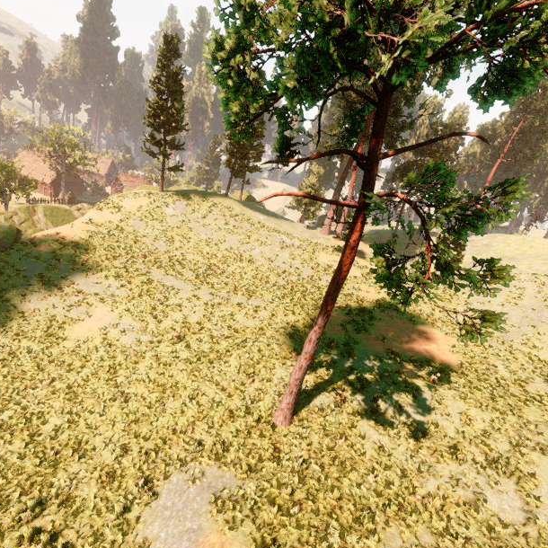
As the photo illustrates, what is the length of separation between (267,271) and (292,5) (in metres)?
25.4

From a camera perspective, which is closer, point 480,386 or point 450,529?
point 450,529

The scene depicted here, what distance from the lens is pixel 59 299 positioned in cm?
1991

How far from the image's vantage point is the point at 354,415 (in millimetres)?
13526

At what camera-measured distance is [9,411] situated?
13.7 m

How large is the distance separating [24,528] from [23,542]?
18.4 inches

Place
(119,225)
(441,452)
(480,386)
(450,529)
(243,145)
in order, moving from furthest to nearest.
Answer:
(243,145)
(119,225)
(480,386)
(441,452)
(450,529)

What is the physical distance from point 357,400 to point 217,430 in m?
6.84

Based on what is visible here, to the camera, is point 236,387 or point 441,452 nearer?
point 441,452

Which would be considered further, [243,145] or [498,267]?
[243,145]

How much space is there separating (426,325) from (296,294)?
33.8ft

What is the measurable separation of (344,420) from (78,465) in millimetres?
11139

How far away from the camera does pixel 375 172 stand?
27.1 feet

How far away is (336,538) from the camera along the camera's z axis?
870 centimetres

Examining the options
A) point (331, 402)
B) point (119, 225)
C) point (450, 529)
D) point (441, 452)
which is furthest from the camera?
point (119, 225)

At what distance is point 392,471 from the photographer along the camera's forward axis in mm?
11152

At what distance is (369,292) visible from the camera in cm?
2753

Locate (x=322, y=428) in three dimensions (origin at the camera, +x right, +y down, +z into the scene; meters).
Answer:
(2.17, 6.97, 13.02)

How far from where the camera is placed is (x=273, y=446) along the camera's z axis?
38.1ft

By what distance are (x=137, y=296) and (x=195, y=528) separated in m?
15.8

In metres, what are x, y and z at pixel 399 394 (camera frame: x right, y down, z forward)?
(6.29, 6.07, 14.44)

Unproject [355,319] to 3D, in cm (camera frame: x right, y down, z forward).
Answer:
(603, 337, 2134)

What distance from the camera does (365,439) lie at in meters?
12.5
